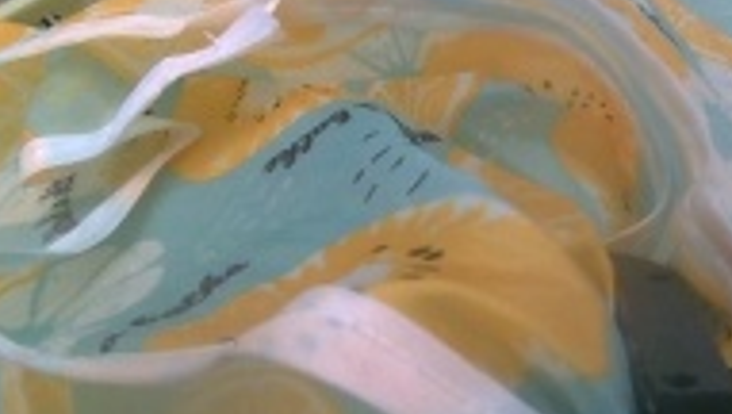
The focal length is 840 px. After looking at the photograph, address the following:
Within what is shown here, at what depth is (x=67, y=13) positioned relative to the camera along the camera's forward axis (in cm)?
25.0

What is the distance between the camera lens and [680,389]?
0.08m

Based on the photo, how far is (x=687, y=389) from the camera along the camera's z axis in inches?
2.98

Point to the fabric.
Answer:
(289,392)

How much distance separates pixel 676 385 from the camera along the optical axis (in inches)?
3.08
